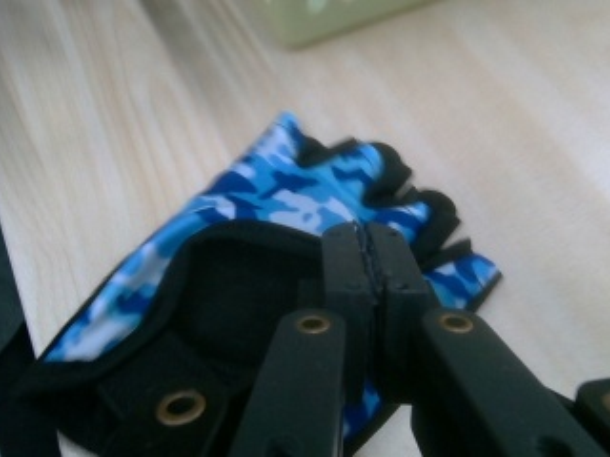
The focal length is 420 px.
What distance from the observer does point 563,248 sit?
5.30 inches

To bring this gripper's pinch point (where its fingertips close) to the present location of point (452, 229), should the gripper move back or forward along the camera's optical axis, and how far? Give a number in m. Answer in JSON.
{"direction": "forward", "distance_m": 0.022}

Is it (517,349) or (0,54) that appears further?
(0,54)

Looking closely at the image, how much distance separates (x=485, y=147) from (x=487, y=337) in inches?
4.19

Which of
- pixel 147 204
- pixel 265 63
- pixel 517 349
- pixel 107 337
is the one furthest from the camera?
pixel 265 63

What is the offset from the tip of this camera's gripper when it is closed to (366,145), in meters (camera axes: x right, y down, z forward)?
(0.007, -0.033, 0.021)

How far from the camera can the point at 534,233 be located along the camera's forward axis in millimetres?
137

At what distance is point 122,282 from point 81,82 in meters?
0.10

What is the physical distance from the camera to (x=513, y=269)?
0.13 metres

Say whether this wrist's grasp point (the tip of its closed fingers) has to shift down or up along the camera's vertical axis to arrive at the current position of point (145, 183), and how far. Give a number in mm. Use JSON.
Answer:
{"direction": "up", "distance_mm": 22}

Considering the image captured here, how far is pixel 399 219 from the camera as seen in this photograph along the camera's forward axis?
0.12 metres

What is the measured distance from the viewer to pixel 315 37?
0.553 feet

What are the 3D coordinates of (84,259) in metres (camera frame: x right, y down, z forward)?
(-0.070, 0.010, 0.134)

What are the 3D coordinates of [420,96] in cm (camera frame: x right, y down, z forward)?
(4.5, -5.2, 16.1)

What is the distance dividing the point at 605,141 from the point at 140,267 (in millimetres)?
169

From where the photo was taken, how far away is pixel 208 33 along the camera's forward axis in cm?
17.5

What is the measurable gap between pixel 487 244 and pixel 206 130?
0.350 ft

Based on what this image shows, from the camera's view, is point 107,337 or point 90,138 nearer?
point 107,337

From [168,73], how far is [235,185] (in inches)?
3.01

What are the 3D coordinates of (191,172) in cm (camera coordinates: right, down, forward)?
(-4.0, -2.0, 14.7)

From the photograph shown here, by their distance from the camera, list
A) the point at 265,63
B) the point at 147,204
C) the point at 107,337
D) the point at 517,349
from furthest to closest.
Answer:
the point at 265,63 → the point at 147,204 → the point at 517,349 → the point at 107,337

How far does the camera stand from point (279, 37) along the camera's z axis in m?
0.17

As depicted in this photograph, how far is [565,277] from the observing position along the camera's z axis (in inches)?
5.15

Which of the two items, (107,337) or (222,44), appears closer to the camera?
(107,337)

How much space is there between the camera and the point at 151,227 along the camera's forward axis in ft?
0.45

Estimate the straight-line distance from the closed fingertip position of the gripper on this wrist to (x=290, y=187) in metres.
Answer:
0.03

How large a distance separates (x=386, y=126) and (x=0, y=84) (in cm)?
14.9
